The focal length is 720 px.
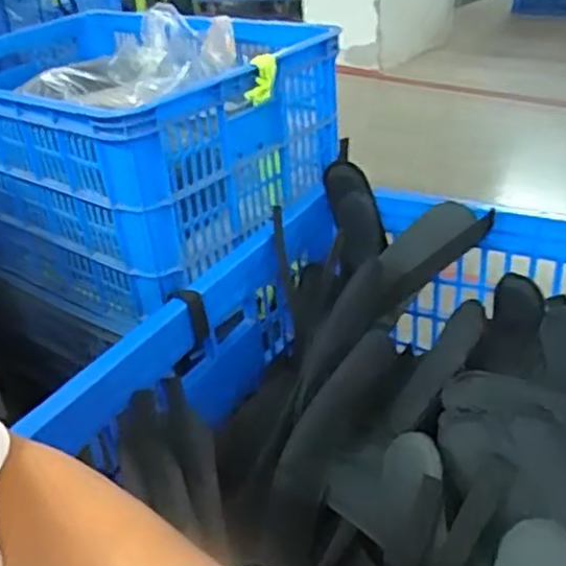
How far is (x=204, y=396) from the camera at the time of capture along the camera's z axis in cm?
87.5

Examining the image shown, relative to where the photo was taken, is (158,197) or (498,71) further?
(498,71)

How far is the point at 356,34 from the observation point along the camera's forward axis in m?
2.769

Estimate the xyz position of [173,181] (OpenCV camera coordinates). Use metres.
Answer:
(-0.128, -0.119, 0.830)

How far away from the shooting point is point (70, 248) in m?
0.946

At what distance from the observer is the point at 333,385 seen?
819 millimetres

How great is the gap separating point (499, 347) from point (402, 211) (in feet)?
0.693

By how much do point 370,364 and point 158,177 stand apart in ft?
1.098

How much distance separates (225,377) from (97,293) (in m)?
0.221

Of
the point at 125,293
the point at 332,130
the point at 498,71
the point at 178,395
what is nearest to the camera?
the point at 178,395

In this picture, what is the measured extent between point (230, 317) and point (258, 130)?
24.1 cm

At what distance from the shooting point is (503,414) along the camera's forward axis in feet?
2.343

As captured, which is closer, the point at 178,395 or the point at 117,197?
the point at 178,395

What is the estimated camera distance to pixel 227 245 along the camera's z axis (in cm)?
91.8

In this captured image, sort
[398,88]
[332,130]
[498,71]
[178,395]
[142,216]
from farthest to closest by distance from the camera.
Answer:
1. [498,71]
2. [398,88]
3. [332,130]
4. [142,216]
5. [178,395]

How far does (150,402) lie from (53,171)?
1.120 feet

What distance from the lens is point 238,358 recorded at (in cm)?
89.2

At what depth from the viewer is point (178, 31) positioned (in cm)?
106.3

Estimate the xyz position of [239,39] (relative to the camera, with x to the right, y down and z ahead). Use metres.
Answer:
(-0.065, -0.365, 1.070)

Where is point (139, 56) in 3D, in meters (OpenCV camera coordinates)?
(-0.205, -0.322, 1.008)

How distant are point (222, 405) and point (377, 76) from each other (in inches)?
76.71

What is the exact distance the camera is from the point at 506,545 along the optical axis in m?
0.639

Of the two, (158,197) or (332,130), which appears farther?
(332,130)
